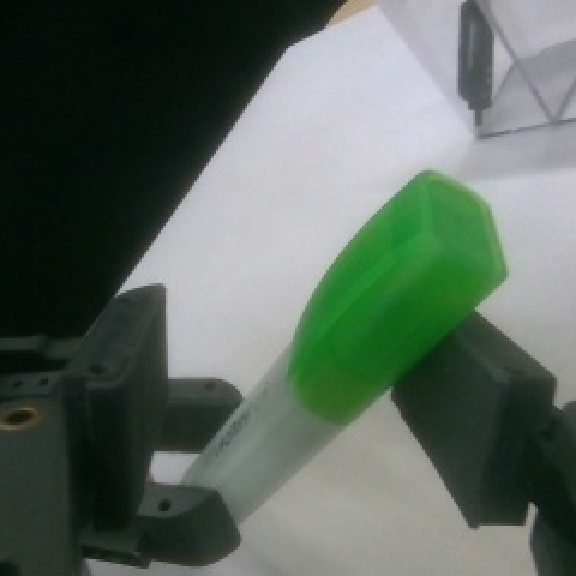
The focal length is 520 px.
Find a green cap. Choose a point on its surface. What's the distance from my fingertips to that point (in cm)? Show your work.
Where the fingertips would meet: pixel (275, 318), depth ≈ 11.2 cm
Green cap: pixel (416, 270), depth ≈ 7.1 cm
Forward = object depth - fingertip depth = 7.1 - 11.2 = -4.1 cm
Right of the fingertips ≈ 1.6 cm
Down from the fingertips ≈ -0.9 cm
Total distance = sqrt(forward^2 + right^2 + down^2) = sqrt((-4.1)^2 + 1.6^2 + (-0.9)^2) = 4.5 cm
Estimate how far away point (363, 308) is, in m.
0.078
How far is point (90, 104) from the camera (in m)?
1.225
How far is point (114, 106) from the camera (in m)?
1.250
